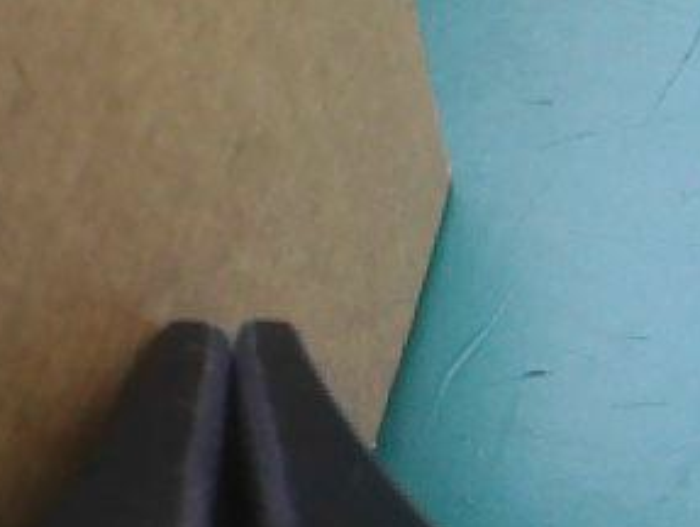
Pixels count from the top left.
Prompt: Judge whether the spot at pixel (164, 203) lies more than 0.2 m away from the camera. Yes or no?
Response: No.

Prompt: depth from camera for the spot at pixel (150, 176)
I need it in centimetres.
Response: Approximately 11.0 cm.

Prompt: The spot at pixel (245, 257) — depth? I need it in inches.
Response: Approximately 5.5 in.

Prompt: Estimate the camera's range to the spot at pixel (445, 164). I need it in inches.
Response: Approximately 9.5 in.

